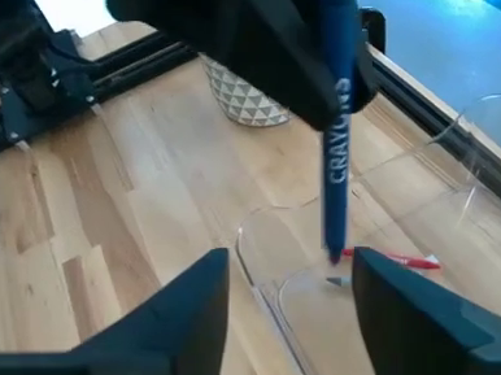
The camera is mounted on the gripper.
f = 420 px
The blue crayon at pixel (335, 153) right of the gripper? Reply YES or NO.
YES

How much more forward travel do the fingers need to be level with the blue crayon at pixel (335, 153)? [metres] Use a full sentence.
Measured along the approach axis, the fingertips are short of the blue crayon at pixel (335, 153) by 0.037 m.

